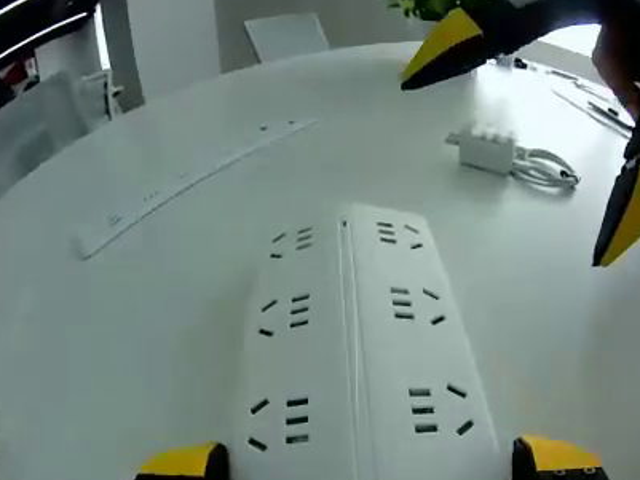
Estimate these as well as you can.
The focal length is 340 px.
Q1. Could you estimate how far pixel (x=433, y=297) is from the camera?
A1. 131 millimetres

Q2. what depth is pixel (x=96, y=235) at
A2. 256 millimetres

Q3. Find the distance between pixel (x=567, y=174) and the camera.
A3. 254 millimetres

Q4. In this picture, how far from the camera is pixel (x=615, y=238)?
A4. 94 millimetres

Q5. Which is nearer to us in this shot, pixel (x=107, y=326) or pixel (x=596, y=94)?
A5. Pixel (x=107, y=326)

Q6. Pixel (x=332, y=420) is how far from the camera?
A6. 90 millimetres

